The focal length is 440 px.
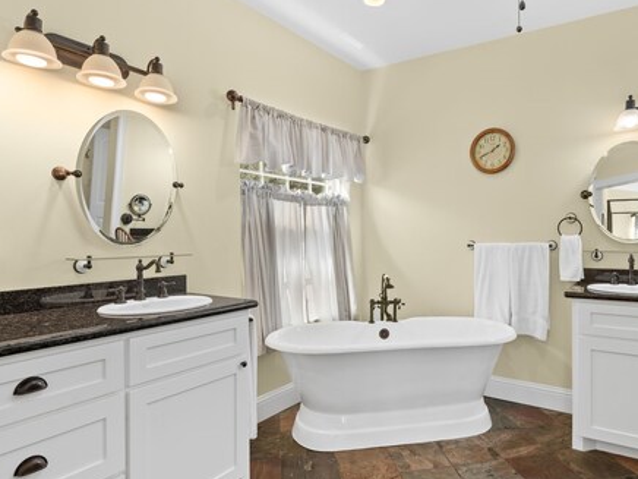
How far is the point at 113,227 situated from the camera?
2388mm

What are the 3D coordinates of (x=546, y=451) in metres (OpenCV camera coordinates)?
(1.35, 1.26, 2.46)

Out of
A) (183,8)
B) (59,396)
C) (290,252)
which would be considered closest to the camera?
(59,396)

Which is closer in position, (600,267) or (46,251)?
(46,251)

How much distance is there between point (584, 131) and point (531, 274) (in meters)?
1.10

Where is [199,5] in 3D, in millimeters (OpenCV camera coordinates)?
(-711, -1431, 2780)

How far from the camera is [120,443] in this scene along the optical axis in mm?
1756

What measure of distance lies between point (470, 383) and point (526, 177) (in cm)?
159

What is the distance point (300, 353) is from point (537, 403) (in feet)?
6.29

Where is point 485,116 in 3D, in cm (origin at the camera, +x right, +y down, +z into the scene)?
(136, -100, 341)

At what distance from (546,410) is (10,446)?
3.10 m

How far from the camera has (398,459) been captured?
248cm

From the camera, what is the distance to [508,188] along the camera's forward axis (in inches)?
129

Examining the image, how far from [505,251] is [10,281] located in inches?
117

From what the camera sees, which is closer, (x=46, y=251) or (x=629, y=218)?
(x=46, y=251)

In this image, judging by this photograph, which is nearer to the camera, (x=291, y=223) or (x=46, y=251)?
(x=46, y=251)

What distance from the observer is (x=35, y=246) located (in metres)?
2.14

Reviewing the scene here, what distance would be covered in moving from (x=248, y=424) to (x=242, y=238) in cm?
120

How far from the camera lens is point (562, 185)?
9.91 ft

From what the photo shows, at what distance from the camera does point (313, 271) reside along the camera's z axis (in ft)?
11.5

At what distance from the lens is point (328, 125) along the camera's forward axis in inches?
146

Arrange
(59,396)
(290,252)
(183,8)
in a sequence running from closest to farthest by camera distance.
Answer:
(59,396) → (183,8) → (290,252)

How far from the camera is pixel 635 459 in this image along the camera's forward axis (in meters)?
2.28
